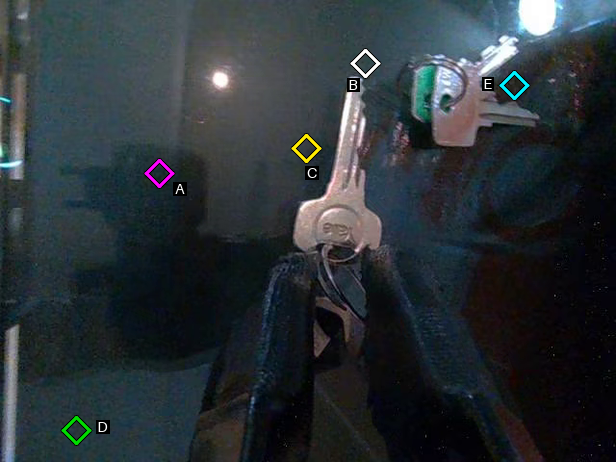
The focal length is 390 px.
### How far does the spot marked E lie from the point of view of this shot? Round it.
5 inches.

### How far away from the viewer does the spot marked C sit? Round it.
5 inches.

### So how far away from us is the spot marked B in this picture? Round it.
5 inches.

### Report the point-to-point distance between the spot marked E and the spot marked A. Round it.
5 inches.

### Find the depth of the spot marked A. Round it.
4 inches.

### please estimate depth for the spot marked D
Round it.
4 inches.

